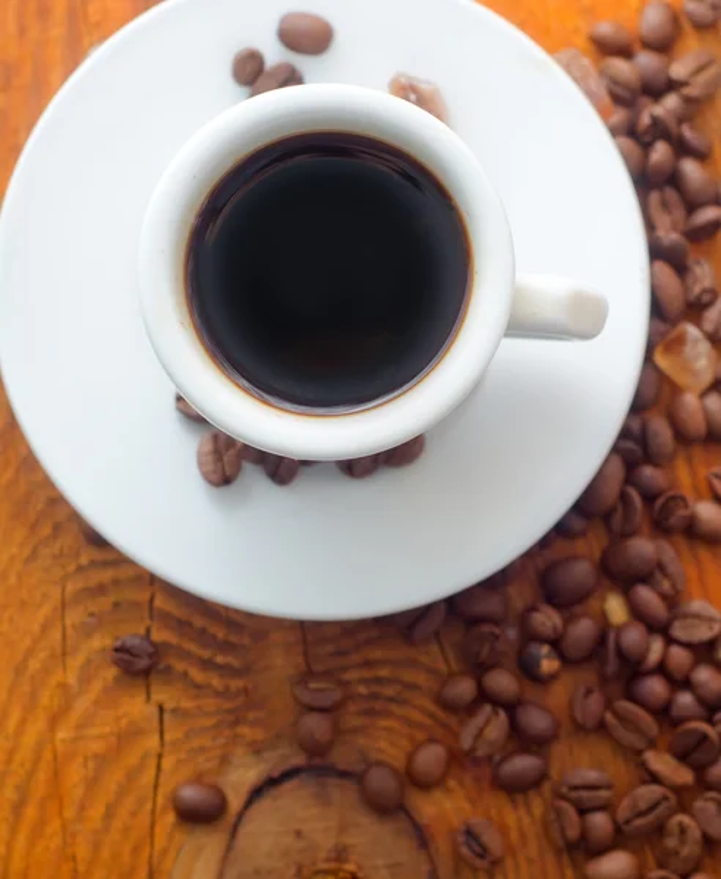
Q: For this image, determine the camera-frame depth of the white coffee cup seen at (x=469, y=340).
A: 25.2 cm
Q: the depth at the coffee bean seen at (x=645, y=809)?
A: 33.1 cm
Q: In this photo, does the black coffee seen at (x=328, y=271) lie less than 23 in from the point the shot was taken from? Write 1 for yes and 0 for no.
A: 1
